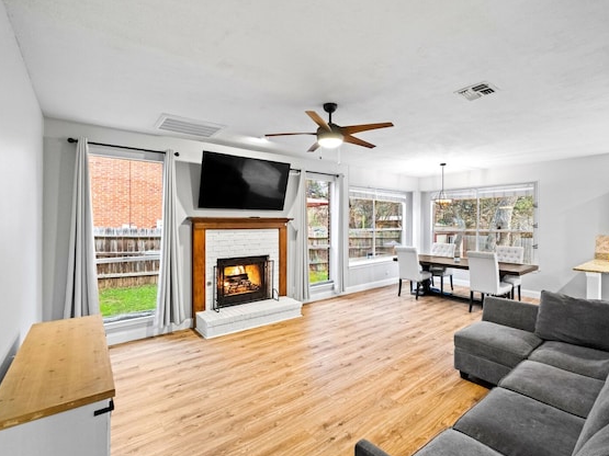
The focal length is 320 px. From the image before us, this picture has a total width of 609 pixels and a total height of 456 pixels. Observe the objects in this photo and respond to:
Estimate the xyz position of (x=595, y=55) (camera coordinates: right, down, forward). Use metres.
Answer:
(1.98, -1.18, 2.08)

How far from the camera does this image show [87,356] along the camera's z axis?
188 cm

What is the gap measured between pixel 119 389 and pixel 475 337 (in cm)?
319

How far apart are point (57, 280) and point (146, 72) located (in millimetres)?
2581

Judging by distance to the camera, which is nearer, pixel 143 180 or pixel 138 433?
pixel 138 433

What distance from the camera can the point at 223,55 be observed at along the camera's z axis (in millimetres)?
2218

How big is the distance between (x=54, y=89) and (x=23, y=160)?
82 centimetres

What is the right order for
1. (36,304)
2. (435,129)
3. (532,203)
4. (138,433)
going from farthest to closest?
1. (532,203)
2. (435,129)
3. (36,304)
4. (138,433)

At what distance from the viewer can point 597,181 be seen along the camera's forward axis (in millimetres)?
4978

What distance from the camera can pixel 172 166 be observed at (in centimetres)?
424

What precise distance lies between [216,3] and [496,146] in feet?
14.2

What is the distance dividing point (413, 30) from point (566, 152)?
4681 mm

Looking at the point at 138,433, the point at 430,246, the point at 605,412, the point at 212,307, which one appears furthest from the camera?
the point at 430,246

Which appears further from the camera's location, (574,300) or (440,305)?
(440,305)

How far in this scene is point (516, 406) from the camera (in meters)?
1.69

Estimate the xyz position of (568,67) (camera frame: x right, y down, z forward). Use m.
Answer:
(1.93, -1.17, 2.24)

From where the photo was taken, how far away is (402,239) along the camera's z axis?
7.76 meters

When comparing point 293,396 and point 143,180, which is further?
point 143,180

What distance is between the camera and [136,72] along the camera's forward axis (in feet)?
8.20

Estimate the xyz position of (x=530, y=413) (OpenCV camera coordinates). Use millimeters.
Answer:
(1197, 984, 1625)

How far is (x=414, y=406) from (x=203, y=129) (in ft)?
11.8

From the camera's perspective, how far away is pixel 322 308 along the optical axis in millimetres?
5340

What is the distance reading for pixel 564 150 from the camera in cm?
475
